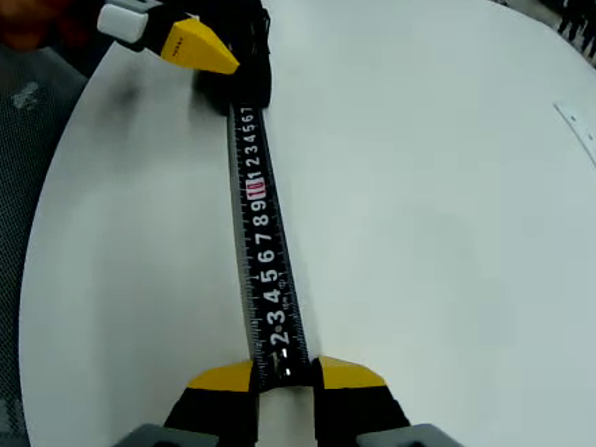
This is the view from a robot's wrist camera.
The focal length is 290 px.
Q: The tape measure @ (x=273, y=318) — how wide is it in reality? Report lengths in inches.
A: roughly 0.9in
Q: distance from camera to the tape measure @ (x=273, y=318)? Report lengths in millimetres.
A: About 120mm from the camera.
